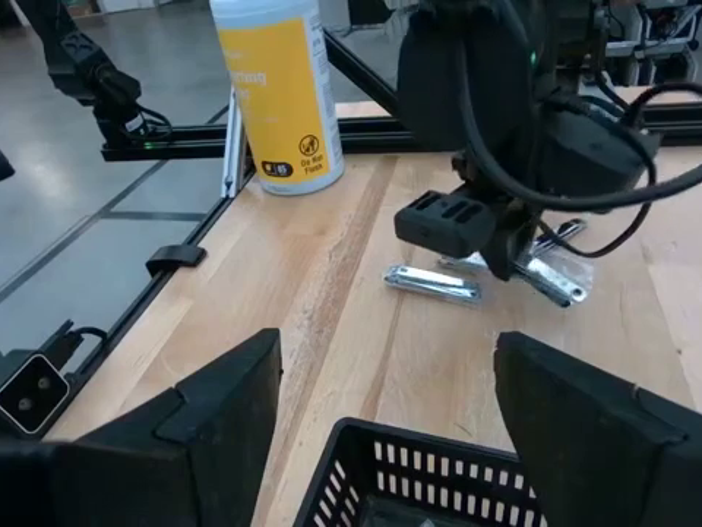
> What's the 3D distance pixel (41, 274) to pixel (290, 243)? Answer in cm.
188.7
> Pixel (562, 504) vs pixel (340, 54): is the first one farther from the camera? True or false?
False
> What depth does the camera see pixel (217, 76) at? Answer in cm.
335.7
